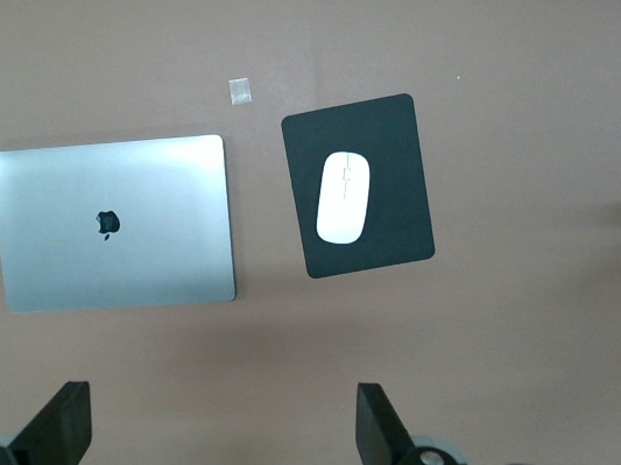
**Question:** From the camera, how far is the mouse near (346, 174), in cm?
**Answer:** 56.1 cm or so.

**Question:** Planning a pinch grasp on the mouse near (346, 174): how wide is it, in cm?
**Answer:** The mouse near (346, 174): about 6.1 cm.

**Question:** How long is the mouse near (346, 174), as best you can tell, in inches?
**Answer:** It's about 4.6 in long.

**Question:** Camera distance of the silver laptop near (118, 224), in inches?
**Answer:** That's 22.5 in.

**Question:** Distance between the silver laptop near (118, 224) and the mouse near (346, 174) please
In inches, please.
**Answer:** Roughly 11.6 in in a straight line.

